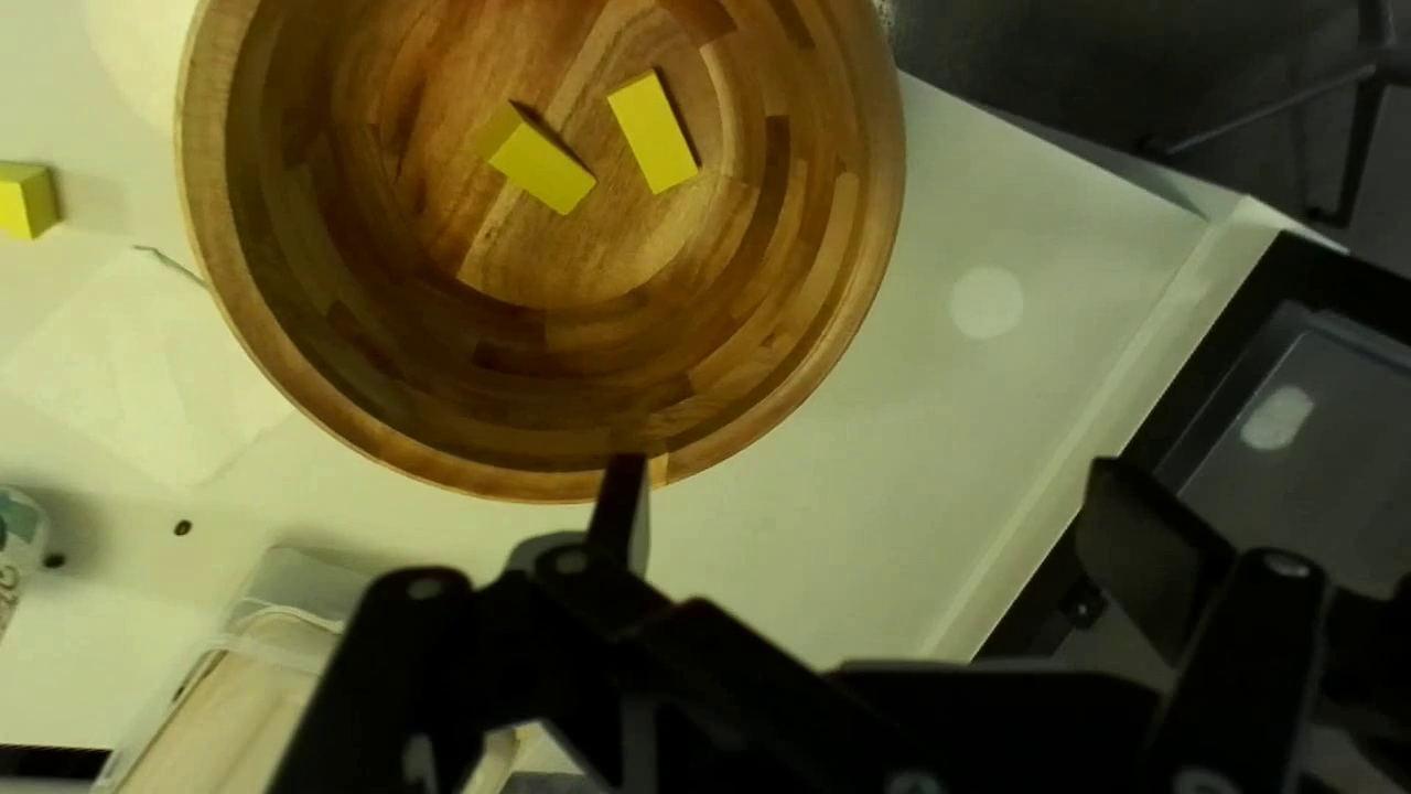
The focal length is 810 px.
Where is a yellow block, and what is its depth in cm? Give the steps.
Position in the image: (521, 152)
Endpoints: (488, 123), (579, 202)
Size in pixels = √((579 − 488)² + (202 − 123)²) = 121 px
True size ≈ 6.3 cm
Distance = focal length × true size / size in pixels = 810 × 6.3 / 121 = 42.2 cm
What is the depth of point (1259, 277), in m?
0.612
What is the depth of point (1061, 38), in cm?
136.0
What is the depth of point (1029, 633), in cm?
73.4
